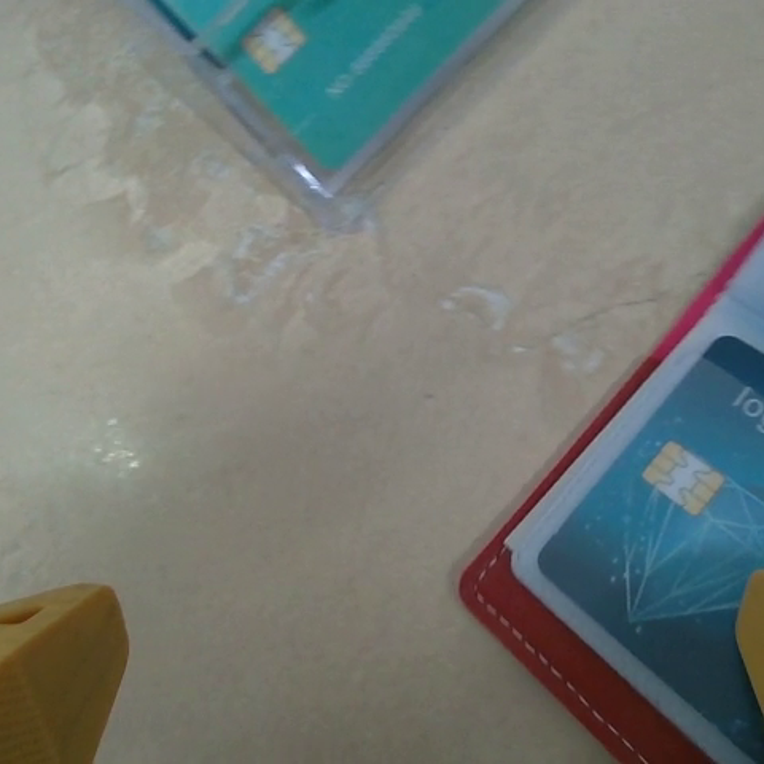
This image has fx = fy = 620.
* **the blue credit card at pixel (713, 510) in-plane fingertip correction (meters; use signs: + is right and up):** 0.05, 0.01
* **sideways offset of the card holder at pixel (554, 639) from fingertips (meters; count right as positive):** 0.02
